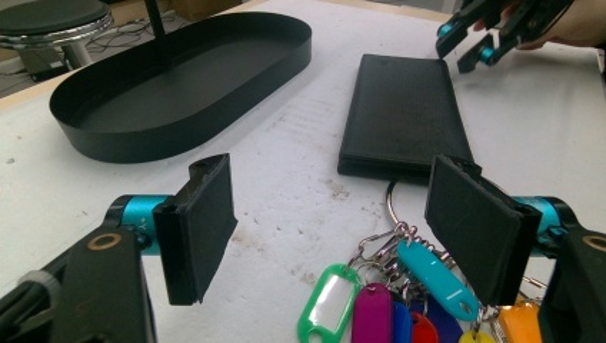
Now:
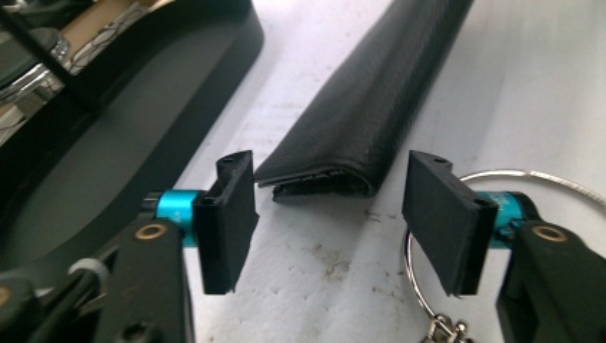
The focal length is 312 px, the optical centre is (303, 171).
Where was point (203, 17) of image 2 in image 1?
[266, 32]
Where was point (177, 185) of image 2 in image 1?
[230, 127]
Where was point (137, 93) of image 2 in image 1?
[202, 65]
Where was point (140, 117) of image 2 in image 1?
[203, 80]
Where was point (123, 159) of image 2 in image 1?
[186, 102]
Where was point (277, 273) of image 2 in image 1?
[299, 189]
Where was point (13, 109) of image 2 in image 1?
[15, 59]
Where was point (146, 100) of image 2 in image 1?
[209, 71]
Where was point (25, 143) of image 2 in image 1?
[111, 67]
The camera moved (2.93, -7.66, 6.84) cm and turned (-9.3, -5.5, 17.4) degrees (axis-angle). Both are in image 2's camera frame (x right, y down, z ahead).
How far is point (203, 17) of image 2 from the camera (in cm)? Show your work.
Match in image 1: (266, 32)
Lens distortion: small
Corrected for the turn = (266, 32) rotated by (9.3, 5.5, -17.4) degrees = (243, -16)
Parallax in x = 243 − 203 = 40 px
Pixels from centre = 243 − 303 = -60 px
Depth = (focal length × move right − pixels from centre × move ahead) ÷ parallax = (312 × 2.93 − (-60) × 6.84) ÷ 40 = (914.16 − (-410.4)) ÷ 40 = 1324.56 ÷ 40 = 33.1 cm
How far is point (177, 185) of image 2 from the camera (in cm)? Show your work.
Match in image 1: (230, 127)
Lens distortion: small
Corrected for the turn = (230, 127) rotated by (9.3, 5.5, -17.4) degrees = (241, 96)
Parallax in y = 96 − 185 = -89 px
Pixels from centre = 96 − 171 = -75 px
Depth = (focal length × move down − pixels from centre × move ahead) ÷ parallax = (312 × (-7.66) − (-75) × 6.84) ÷ (-89) = (-2389.92 − (-513)) ÷ (-89) = -1876.92 ÷ (-89) = 21.1 cm
